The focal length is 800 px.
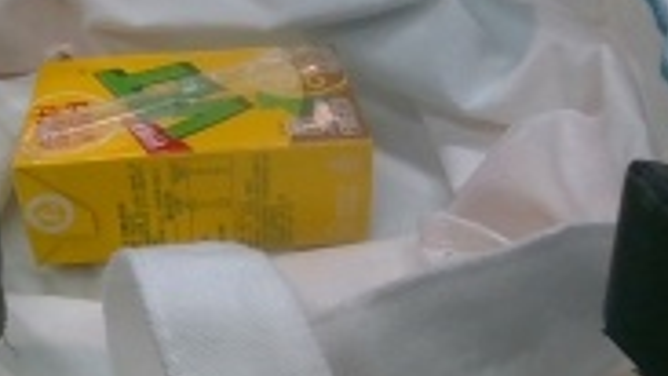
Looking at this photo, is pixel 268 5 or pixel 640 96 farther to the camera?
pixel 268 5

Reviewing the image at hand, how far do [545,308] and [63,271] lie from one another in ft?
0.51

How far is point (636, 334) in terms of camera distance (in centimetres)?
9.9

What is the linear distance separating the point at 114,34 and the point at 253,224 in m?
0.11

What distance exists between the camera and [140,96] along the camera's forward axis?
25.1cm

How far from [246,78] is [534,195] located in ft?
0.33

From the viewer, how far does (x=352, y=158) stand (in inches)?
9.39

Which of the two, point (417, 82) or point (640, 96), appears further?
point (417, 82)

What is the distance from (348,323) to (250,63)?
0.14 meters

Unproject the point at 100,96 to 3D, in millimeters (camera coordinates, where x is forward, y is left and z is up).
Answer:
(251, 76, 30)

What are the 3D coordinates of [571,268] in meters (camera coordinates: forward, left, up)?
(0.144, -0.040, -0.014)

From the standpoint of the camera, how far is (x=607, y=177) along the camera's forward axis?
216 millimetres

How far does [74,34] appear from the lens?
12.25 inches

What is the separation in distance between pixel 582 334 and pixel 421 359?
32mm

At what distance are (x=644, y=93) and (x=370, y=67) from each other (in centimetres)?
10.2

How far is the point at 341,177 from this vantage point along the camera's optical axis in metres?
0.24

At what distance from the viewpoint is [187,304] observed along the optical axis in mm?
117

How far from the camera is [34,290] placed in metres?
0.24

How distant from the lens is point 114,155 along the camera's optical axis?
228 mm

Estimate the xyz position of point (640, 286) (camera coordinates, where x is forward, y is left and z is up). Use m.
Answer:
(0.097, -0.035, -0.011)

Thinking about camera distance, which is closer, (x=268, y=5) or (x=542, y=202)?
(x=542, y=202)
